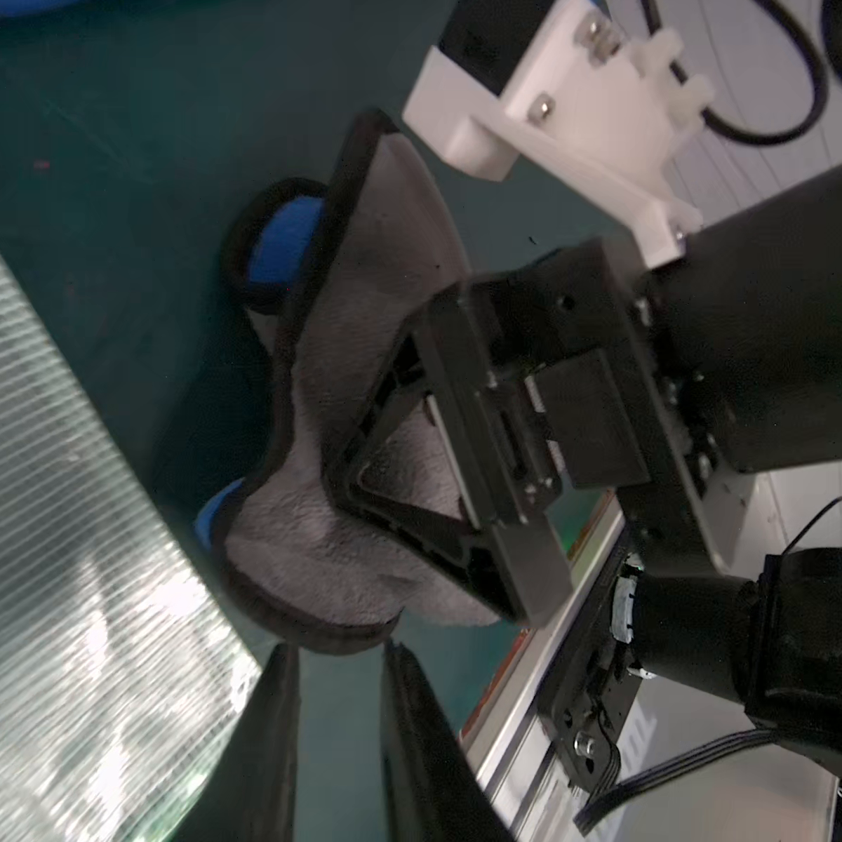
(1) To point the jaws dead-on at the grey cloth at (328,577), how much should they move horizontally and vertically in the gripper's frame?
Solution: left: 0.7 centimetres; down: 2.9 centimetres
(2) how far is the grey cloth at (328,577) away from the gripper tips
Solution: 6.2 centimetres
